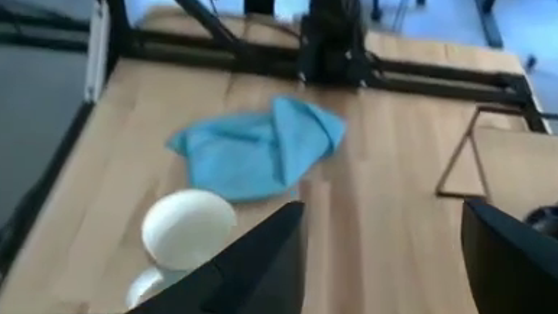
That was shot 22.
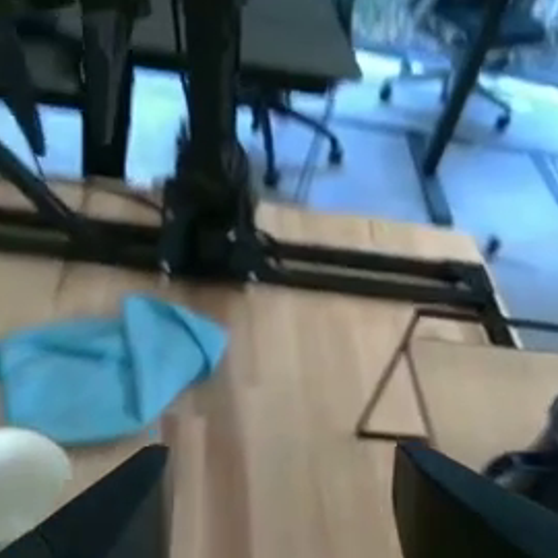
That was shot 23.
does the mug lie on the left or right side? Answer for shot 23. Left.
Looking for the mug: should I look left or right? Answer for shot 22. Left.
